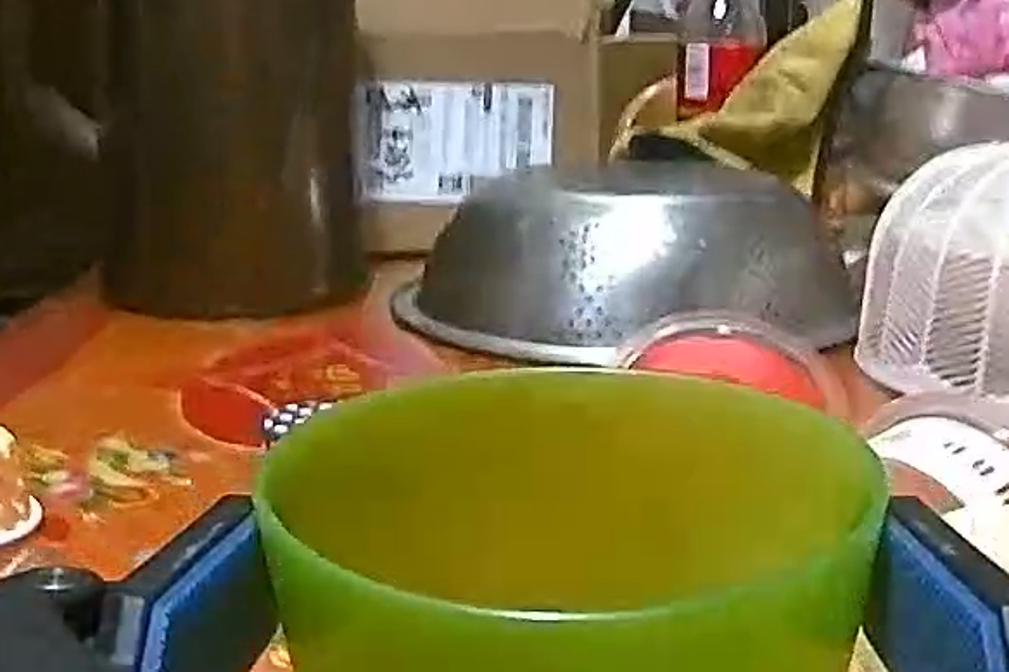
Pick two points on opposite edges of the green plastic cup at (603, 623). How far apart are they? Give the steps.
Real span ≈ 5.5 cm
Edge pixels: (282, 623), (857, 623)
Apparent span = 857 - 282 = 575 px
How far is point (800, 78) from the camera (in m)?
0.814
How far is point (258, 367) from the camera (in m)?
0.577
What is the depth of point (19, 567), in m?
0.353
